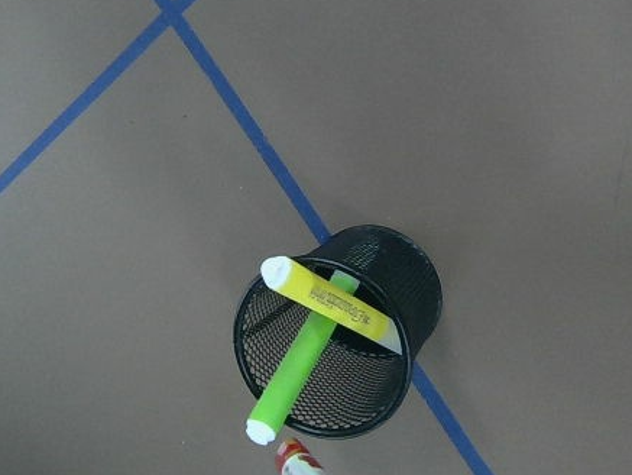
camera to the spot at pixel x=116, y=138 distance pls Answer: 45.1 cm
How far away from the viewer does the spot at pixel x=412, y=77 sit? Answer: 37.2 cm
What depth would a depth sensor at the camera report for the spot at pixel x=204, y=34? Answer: 41.1 cm
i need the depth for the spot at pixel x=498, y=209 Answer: 37.1 cm
